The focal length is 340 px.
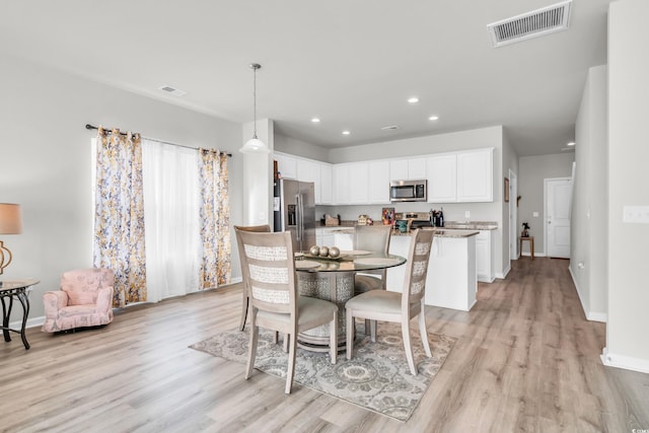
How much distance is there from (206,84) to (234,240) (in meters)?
2.56

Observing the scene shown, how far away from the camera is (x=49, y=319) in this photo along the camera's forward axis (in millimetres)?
3150

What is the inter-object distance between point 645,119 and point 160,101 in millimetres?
5046

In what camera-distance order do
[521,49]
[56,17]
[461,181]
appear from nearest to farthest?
[56,17] → [521,49] → [461,181]

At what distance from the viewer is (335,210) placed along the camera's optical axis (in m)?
7.72

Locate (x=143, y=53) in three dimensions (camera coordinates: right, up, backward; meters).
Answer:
(-1.71, 1.54, -3.16)

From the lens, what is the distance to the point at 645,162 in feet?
7.76

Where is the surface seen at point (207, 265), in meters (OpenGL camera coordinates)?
(-1.76, -0.73, -5.03)

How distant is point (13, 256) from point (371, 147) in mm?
5981

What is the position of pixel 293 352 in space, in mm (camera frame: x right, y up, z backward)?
(-196, -861, -2125)

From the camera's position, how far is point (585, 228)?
389cm

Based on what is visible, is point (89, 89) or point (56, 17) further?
point (89, 89)

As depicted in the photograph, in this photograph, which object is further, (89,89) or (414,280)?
(89,89)

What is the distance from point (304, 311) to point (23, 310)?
272 cm

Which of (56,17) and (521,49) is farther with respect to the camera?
(521,49)

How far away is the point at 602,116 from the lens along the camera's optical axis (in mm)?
3410

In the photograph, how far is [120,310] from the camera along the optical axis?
4047 millimetres

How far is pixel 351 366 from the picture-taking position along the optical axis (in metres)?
2.47

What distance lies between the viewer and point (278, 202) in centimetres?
548

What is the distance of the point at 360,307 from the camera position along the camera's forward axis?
8.28 feet

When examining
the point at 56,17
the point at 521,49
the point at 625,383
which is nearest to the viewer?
the point at 625,383

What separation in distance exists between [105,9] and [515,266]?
7892 millimetres

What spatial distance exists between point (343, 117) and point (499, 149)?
2.81 m
